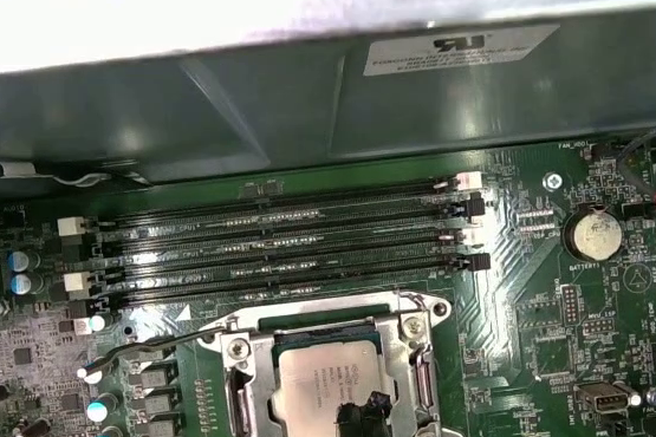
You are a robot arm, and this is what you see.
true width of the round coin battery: 23 mm.
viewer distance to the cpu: 184 mm.
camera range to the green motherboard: 194 mm.
